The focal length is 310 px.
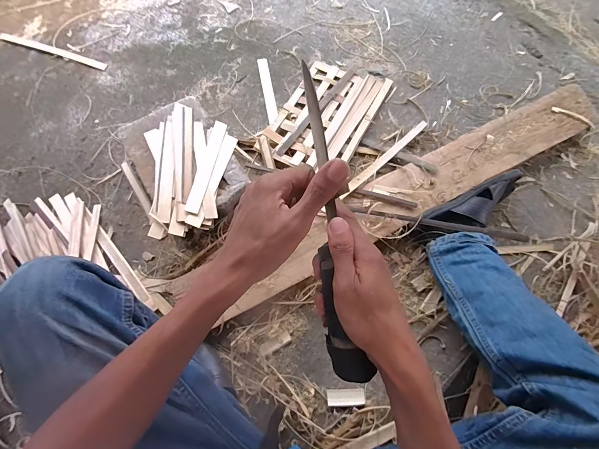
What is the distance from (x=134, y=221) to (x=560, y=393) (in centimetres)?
81.7

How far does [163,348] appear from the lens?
0.842ft

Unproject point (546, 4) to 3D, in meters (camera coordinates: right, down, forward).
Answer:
(0.806, -0.717, 1.000)

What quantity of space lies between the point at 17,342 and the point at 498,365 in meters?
0.586

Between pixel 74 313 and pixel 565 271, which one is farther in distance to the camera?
pixel 565 271

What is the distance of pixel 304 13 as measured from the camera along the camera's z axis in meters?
0.945

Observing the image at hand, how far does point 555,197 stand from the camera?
29.54 inches

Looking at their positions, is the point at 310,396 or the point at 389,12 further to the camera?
the point at 389,12

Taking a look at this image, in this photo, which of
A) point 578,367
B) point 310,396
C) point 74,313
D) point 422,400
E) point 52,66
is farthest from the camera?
point 52,66

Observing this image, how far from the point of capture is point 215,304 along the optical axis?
25.8 cm

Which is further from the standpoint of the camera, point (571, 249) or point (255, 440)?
point (571, 249)

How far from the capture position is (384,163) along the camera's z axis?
2.410ft

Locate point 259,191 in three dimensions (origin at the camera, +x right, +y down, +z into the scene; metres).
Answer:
(-0.035, -0.028, 0.267)

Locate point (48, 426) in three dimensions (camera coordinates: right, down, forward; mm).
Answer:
(-210, 169, 256)

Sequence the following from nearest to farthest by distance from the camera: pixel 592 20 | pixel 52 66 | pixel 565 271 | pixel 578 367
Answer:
pixel 578 367
pixel 565 271
pixel 52 66
pixel 592 20

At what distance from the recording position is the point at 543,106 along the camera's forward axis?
0.771 m

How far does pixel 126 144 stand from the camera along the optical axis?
0.678 m

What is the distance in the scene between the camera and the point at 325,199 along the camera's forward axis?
0.797 feet

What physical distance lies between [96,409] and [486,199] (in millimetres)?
723

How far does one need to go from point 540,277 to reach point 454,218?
25.4 cm

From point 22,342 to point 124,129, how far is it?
0.533 m

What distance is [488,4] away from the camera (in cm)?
93.9

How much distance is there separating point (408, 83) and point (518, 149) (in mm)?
332
